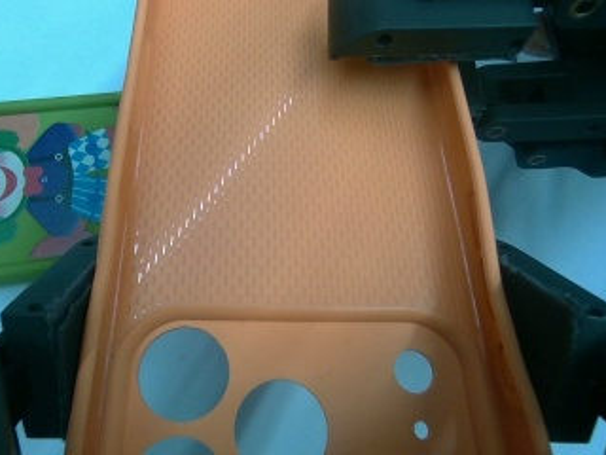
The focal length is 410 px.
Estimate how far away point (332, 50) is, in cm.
8.3
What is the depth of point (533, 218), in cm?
18.8
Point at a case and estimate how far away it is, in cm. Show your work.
Location: (305, 247)
Edge pixels: (103, 227), (491, 227)
Size in pixels = 491 - 103 = 388 px
Real size ≈ 7.0 cm
Depth = focal length × real size / size in pixels = 410 × 7.0 / 388 = 7.4 cm
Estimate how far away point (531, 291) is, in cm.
6.6
